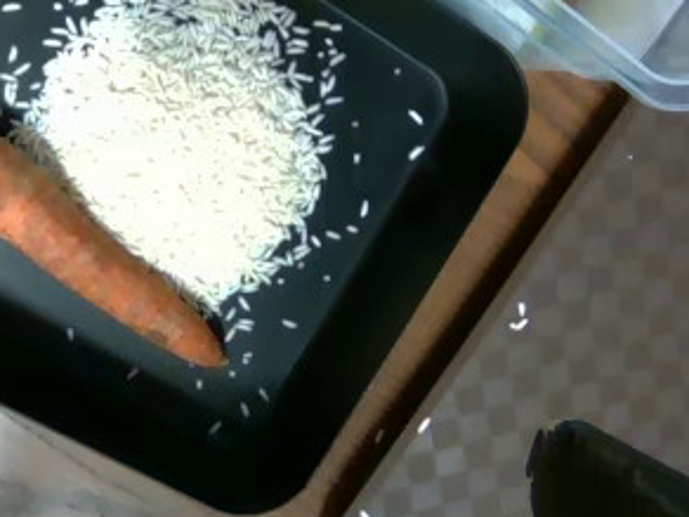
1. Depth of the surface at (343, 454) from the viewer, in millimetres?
328 millimetres
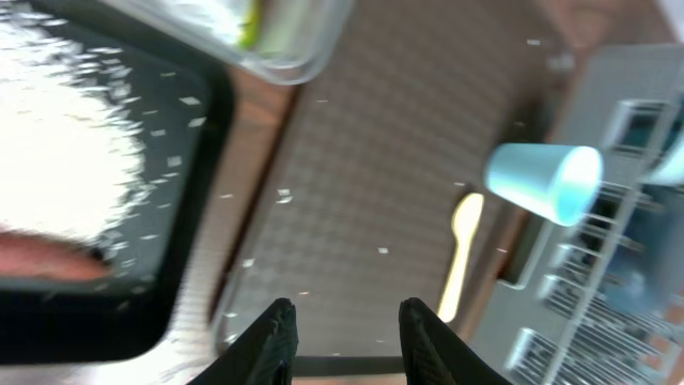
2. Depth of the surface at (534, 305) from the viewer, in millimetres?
409 millimetres
